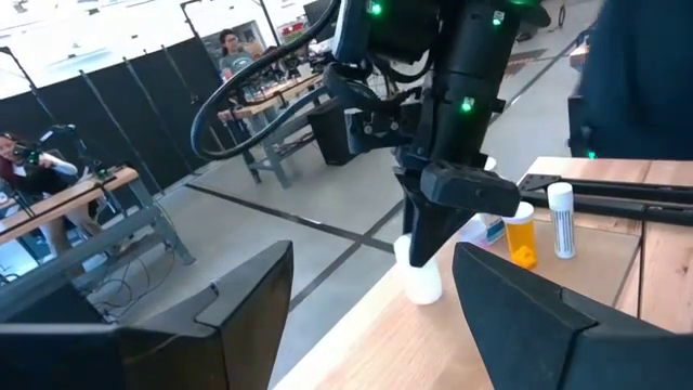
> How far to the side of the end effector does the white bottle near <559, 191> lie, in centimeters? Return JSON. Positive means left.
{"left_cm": -16.5}
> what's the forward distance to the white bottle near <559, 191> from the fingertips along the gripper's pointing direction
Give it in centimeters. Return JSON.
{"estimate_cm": 18.0}
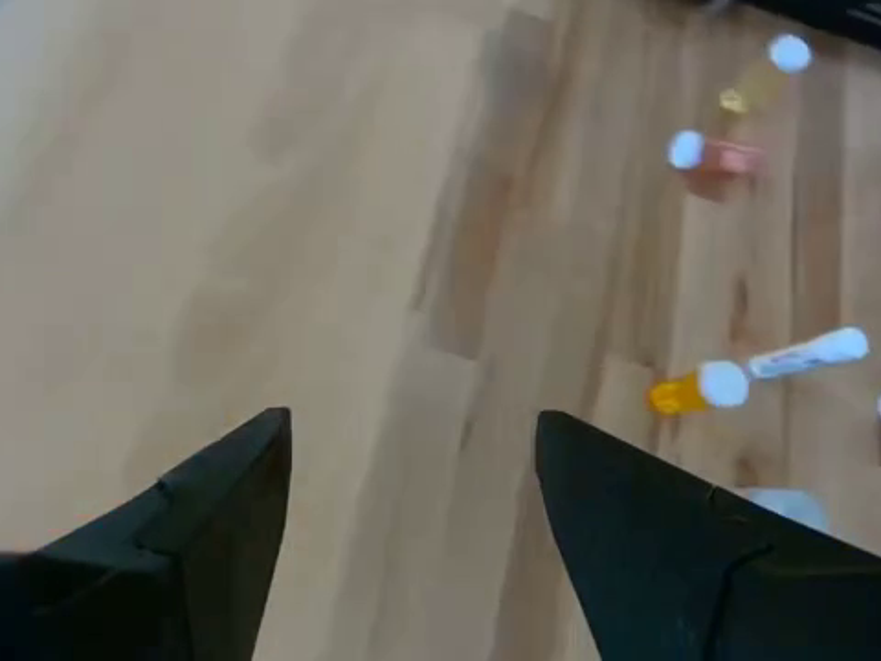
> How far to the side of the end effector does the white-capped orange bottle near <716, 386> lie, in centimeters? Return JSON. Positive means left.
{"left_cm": -18.8}
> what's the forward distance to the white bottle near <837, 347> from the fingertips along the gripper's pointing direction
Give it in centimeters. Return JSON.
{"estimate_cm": 23.2}
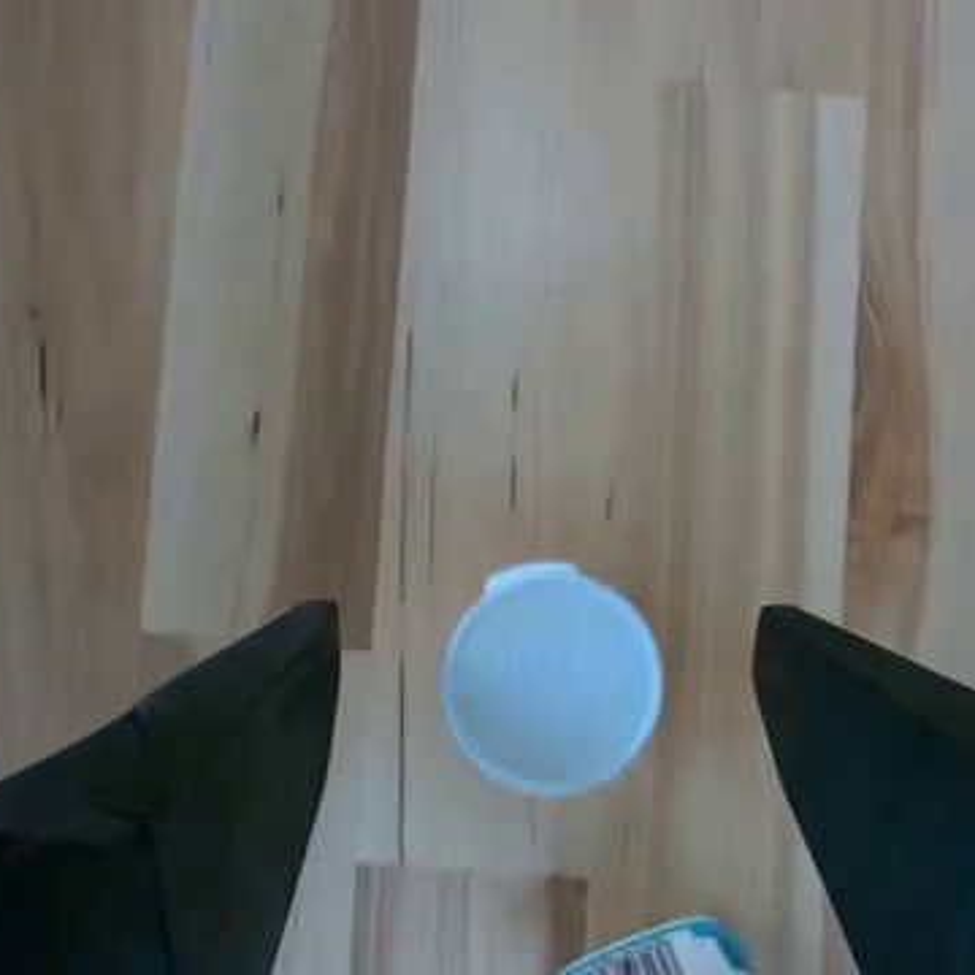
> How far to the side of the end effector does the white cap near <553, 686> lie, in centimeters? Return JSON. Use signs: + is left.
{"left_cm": 0.2}
